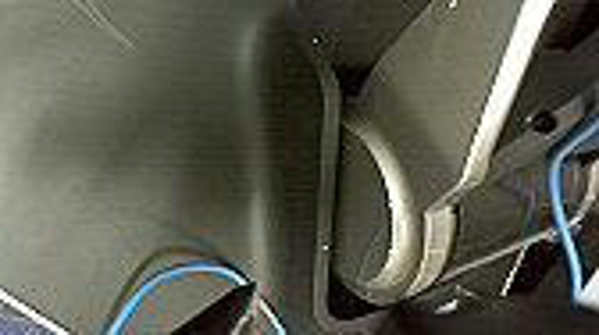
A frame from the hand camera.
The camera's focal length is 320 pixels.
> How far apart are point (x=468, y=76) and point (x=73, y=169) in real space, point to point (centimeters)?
18.8 cm
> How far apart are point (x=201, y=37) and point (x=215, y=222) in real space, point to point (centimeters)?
10.8 cm
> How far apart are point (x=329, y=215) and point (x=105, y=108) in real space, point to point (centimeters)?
13.5 cm
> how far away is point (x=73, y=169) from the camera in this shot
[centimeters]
16.0 cm
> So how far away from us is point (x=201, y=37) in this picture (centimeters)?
17.4 cm
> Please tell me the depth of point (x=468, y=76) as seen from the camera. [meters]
0.127 m
